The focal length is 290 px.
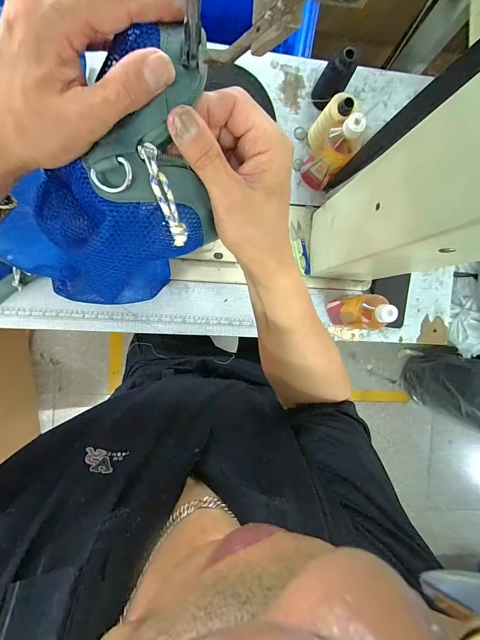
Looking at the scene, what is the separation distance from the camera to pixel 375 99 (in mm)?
647

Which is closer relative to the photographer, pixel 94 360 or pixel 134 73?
pixel 134 73

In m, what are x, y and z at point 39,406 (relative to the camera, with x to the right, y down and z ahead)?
(-0.885, 0.384, 1.281)

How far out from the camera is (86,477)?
0.762ft

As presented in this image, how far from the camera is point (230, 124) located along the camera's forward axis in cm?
19.3

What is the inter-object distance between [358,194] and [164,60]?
14.46 inches

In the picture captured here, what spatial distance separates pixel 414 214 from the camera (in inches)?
13.04

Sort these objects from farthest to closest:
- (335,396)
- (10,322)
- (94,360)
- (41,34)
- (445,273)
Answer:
(94,360) > (445,273) > (10,322) > (335,396) > (41,34)

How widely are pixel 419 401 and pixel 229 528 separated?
1.49 meters

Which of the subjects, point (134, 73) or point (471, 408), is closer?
point (134, 73)

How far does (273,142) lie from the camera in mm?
191

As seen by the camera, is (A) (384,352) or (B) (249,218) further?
(A) (384,352)

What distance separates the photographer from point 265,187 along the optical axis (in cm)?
19.4

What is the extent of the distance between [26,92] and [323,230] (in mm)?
516

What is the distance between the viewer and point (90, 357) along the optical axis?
1342 millimetres

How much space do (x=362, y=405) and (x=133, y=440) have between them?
146.7cm

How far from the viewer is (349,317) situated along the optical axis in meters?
0.55

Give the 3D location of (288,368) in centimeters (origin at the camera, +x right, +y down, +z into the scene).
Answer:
(5.5, 5.5, 32.8)

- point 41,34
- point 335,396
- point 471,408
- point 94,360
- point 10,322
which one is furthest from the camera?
point 94,360

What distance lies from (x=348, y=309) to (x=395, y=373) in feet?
3.73

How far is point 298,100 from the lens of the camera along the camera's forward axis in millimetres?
625

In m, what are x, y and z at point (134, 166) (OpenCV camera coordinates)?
(-0.069, -0.100, 0.189)
